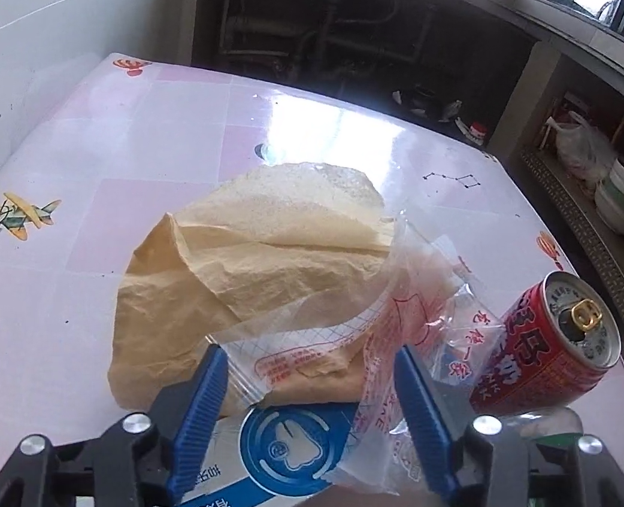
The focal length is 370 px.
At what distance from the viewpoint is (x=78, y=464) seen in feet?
0.200

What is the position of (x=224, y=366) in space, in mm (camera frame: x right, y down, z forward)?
(-28, 36, 112)

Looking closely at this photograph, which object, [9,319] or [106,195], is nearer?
[9,319]

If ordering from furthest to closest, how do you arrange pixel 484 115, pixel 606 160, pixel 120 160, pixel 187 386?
pixel 484 115 → pixel 606 160 → pixel 120 160 → pixel 187 386

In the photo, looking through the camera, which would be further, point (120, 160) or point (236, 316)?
point (120, 160)

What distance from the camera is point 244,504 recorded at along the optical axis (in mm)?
113

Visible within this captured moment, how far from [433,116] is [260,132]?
886 millimetres

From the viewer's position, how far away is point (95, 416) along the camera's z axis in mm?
148

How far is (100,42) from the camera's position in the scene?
44.4 cm

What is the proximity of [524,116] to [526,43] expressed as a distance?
0.279 meters

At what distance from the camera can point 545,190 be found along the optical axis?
0.841 m

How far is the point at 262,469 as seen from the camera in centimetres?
12.4

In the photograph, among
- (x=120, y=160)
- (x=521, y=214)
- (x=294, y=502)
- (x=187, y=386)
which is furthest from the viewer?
(x=521, y=214)

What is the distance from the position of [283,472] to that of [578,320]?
0.151 metres

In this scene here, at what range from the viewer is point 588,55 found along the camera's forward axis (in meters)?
0.587

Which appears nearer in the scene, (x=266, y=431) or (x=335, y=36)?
(x=266, y=431)

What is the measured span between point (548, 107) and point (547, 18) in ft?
0.848

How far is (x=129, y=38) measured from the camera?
1.808 ft

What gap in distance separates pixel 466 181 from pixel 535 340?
0.947ft

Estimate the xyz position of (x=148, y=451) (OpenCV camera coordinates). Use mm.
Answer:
(-37, 44, 69)

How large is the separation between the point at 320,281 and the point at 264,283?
0.93 inches

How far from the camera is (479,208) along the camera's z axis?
1.173 ft

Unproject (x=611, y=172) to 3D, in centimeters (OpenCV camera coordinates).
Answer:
(73.4, -20.9, 67.2)
